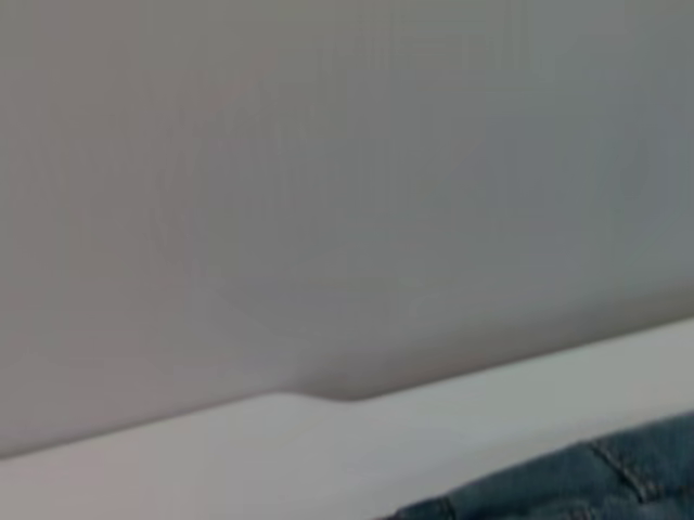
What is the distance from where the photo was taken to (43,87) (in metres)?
0.267

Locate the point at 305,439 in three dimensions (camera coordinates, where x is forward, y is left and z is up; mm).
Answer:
(357, 19, -95)

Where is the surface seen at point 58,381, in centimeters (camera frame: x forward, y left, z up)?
(35.2, 14.9, -6.3)

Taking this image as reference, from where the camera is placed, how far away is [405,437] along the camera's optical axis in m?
0.353

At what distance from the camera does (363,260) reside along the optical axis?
36.1 centimetres

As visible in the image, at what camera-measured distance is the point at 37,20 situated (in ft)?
0.832

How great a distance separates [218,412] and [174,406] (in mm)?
26

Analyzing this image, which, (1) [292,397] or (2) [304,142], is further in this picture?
(1) [292,397]

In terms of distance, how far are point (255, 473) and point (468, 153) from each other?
0.198 metres

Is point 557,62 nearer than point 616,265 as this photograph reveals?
Yes

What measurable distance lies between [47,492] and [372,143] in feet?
0.801

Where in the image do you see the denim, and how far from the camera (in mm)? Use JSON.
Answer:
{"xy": [586, 481], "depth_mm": 317}

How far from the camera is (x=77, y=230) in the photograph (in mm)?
306

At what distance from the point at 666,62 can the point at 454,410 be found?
0.693 ft

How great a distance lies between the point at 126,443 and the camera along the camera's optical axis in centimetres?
36.6

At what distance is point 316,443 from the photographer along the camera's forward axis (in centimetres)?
35.4

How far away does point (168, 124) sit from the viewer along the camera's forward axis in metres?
0.289

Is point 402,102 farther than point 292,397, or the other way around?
point 292,397
